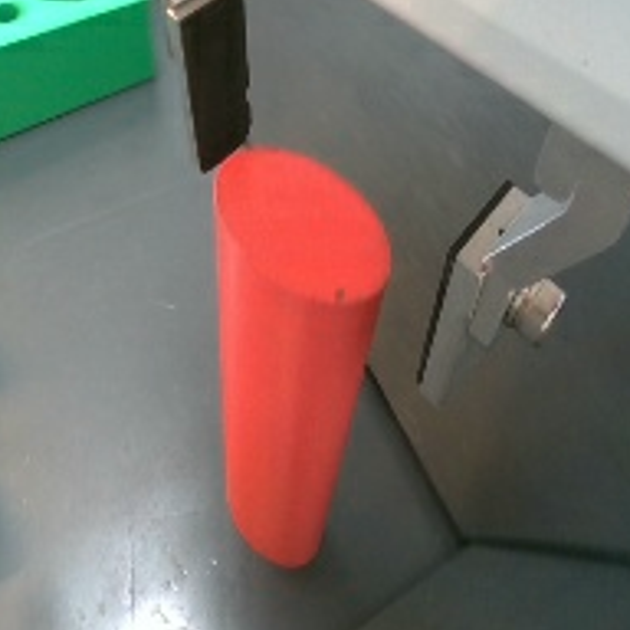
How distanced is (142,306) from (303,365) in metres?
0.193

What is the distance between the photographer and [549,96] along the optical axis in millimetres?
74

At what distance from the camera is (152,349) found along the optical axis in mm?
293

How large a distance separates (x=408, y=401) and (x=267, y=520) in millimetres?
99

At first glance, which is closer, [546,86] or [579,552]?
[546,86]

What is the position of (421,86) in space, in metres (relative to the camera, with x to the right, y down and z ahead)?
(0.060, -0.097, 0.297)

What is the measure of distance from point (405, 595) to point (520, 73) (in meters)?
0.200

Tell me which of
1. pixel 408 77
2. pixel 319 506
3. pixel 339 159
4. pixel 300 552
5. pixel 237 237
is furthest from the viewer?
pixel 339 159

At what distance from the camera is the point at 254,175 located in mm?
146

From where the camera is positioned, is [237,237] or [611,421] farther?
[611,421]

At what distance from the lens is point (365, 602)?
241mm

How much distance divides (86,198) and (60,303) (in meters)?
0.069

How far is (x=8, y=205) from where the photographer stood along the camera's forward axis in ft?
1.091

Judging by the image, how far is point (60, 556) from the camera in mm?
233

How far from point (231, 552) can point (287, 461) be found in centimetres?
8.8

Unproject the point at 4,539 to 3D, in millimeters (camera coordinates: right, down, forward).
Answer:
(-148, 80, 233)

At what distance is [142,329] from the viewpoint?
299 millimetres

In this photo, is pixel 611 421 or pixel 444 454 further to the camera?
pixel 444 454

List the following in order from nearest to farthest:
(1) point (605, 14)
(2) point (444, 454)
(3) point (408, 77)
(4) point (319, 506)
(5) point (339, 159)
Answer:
(1) point (605, 14)
(4) point (319, 506)
(2) point (444, 454)
(3) point (408, 77)
(5) point (339, 159)

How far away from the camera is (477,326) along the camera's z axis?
4.66 inches

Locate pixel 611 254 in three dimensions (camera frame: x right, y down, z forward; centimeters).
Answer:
(13.0, -2.0, 23.0)

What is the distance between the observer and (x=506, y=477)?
0.242 meters
